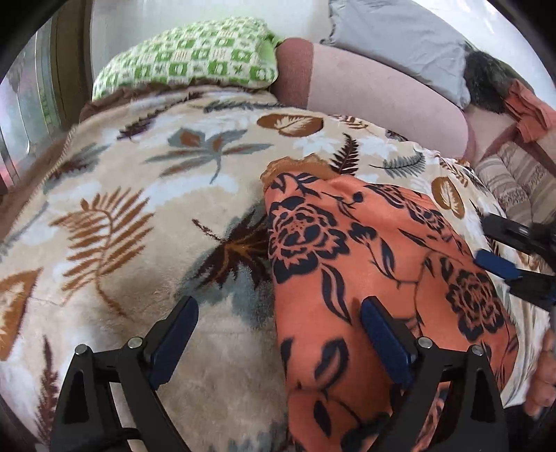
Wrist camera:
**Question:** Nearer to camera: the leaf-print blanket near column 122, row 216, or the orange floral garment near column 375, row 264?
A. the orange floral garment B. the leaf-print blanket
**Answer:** A

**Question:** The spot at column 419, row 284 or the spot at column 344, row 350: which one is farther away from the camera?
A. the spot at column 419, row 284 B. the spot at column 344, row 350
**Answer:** A

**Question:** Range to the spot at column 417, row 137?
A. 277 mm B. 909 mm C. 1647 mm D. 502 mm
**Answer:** D

